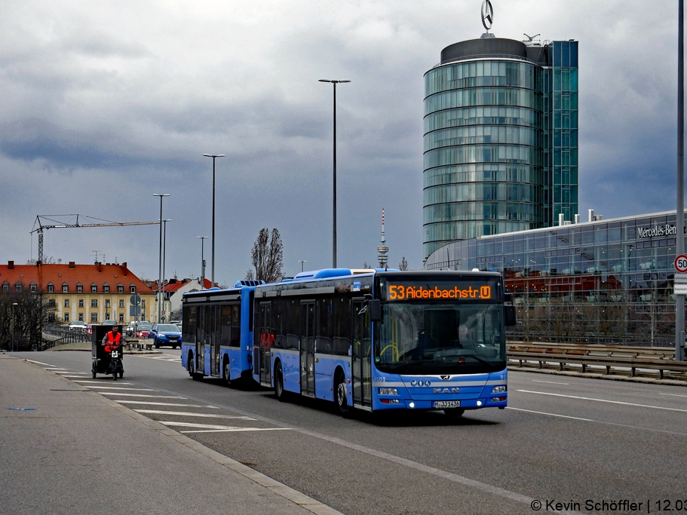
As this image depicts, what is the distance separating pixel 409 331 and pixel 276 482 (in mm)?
6767

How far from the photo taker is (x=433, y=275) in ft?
52.5

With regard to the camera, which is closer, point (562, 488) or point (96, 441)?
point (562, 488)

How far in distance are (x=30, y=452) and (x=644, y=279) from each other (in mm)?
57448

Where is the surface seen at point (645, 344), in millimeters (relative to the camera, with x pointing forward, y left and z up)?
(50006, -16144, -4683)

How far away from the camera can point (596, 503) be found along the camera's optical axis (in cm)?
828

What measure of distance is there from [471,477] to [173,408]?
989 centimetres

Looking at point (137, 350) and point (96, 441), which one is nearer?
point (96, 441)

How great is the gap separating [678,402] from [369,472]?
482 inches

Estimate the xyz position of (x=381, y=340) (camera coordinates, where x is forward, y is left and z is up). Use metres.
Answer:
(15.63, -0.64, -1.39)

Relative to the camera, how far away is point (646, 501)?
27.4 ft

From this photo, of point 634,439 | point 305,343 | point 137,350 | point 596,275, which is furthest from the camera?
point 596,275

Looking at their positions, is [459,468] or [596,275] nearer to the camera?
[459,468]

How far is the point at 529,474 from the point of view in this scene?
9946 millimetres

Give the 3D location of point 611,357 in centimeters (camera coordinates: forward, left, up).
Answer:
(3069, -879, -330)

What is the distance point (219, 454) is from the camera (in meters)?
11.4

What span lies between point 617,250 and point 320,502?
203 ft

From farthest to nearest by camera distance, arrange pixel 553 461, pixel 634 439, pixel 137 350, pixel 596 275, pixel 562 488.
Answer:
1. pixel 596 275
2. pixel 137 350
3. pixel 634 439
4. pixel 553 461
5. pixel 562 488

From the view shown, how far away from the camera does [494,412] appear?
1739 centimetres

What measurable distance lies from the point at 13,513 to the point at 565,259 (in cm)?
6835

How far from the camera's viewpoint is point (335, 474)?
10.0 m

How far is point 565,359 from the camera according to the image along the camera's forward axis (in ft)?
105

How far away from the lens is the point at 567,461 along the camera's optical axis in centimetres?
1085
